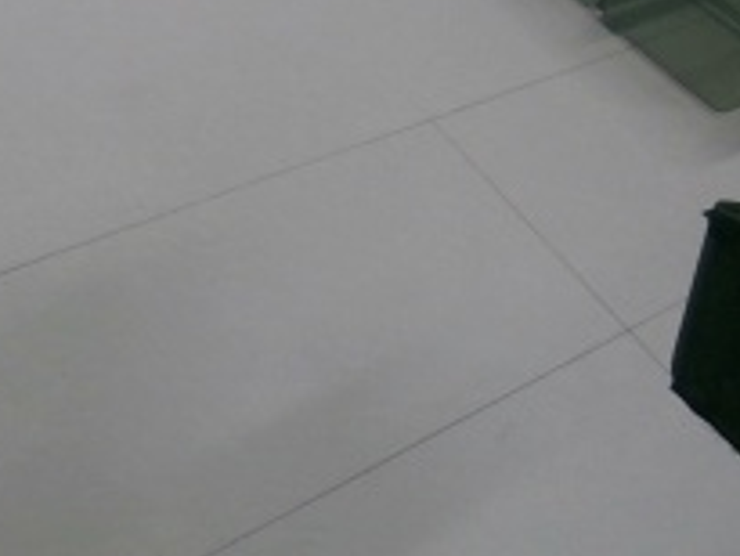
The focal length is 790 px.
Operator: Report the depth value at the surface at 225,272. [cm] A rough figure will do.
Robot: It's 21 cm away.
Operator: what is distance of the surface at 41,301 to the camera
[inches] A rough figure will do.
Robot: 8 in.
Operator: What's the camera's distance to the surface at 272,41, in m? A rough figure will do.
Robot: It's 0.28 m away.
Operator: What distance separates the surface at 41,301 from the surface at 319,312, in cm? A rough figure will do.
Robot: 7 cm
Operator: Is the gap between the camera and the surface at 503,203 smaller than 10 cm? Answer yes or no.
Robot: no
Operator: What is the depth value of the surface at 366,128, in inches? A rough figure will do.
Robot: Somewhere near 10 in.
